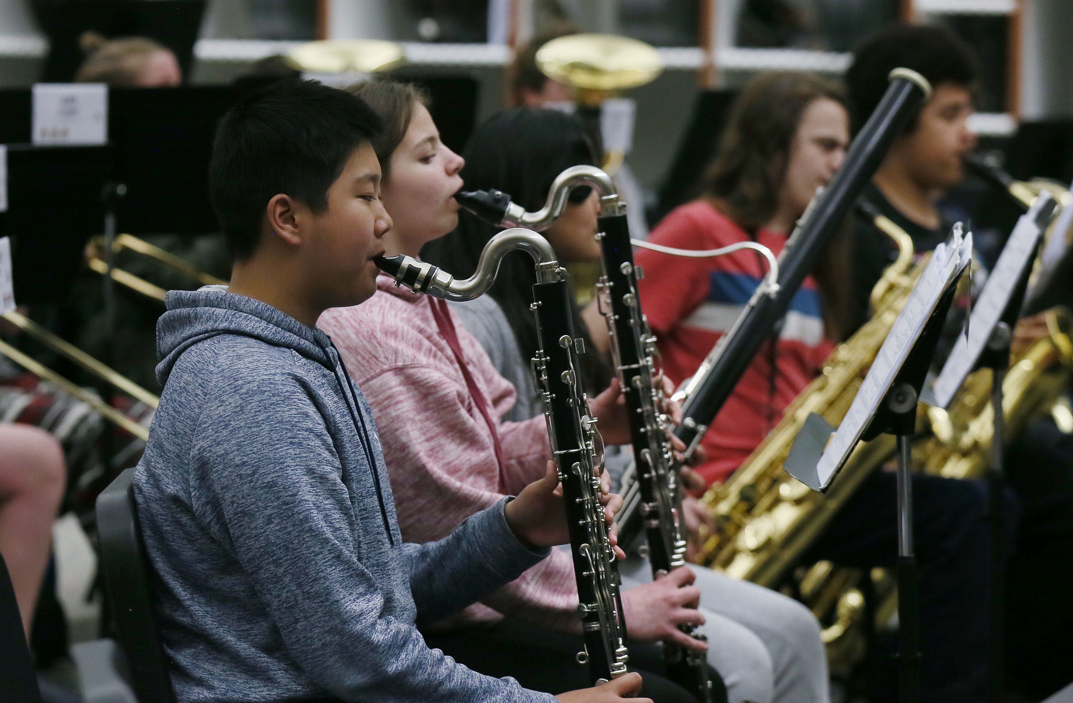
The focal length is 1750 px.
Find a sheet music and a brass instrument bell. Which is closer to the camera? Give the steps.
Sheet music: pixel (896, 350), depth ≈ 209.0 cm
Brass instrument bell: pixel (599, 63), depth ≈ 405.2 cm
Compare the depths: 209.0 < 405.2
Closer to the camera: sheet music
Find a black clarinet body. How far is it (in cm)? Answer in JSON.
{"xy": [559, 426], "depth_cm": 203.7}
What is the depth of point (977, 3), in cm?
504.6
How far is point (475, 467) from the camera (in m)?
2.211
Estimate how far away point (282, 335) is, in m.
1.933
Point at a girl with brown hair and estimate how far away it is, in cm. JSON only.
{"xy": [762, 212], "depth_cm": 297.6}
